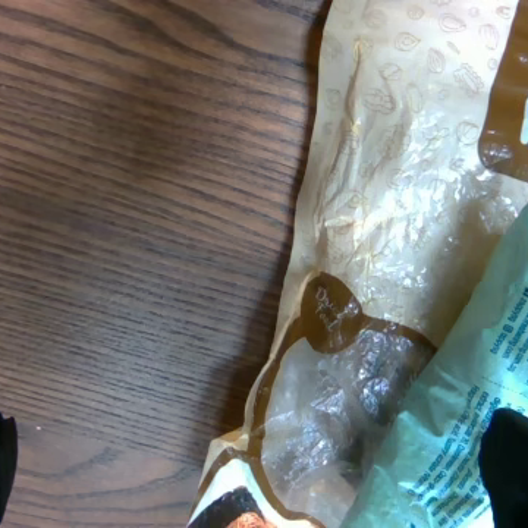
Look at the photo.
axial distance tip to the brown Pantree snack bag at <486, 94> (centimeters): 5.0
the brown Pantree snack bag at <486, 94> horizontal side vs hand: right
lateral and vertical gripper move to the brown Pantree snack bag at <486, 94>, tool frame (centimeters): 6.1 right / 5.9 up
